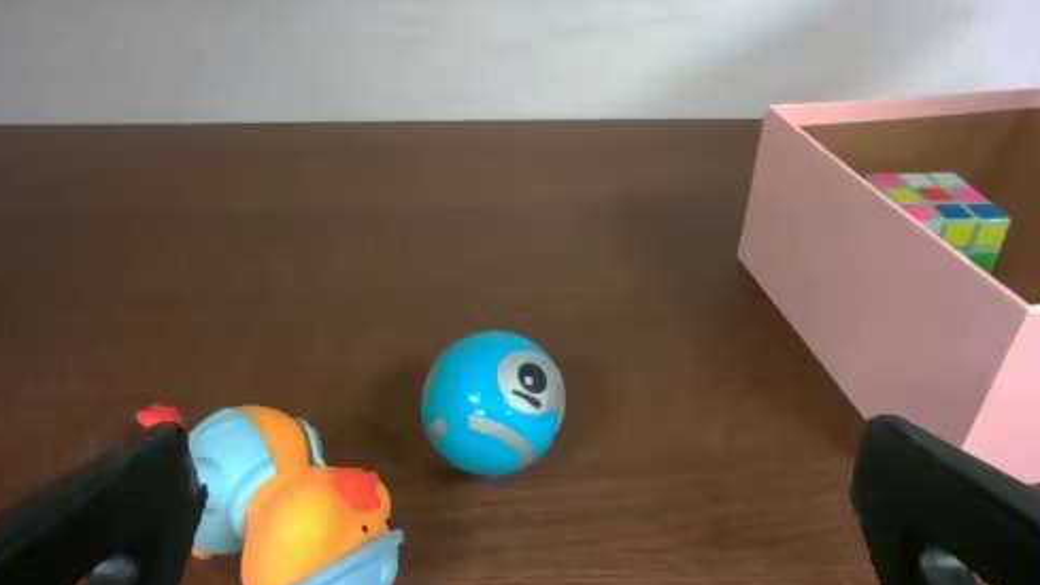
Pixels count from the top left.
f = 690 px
Prompt: Approaching the blue ball to sweep it over to the multicoloured cube located at (941, 201): come at it from the right or left, in camera terms?
Response: left

Prompt: A robot reported the blue ball as the less distant object compared with the multicoloured cube located at (941, 201). Was that report accurate?
Response: yes

Prompt: In a Cartesian frame with y pointing up over the image, would subtracting the y of the multicoloured cube located at (941, 201) from the y of the blue ball give a negative or positive number?
Response: negative

Prompt: Viewing this photo on a small screen that starts at the top and scrolls down, which of the blue ball or the multicoloured cube located at (941, 201) comes into view first?
Response: the multicoloured cube

Prompt: In a camera frame with z pointing forward, is the z-offset from the blue ball to the multicoloured cube located at (941, 201) positive or negative?
Response: positive

Prompt: If the blue ball shifted slightly right in the frame, would the horizontal distance between the blue ball and the multicoloured cube located at (941, 201) shrink?
Response: yes

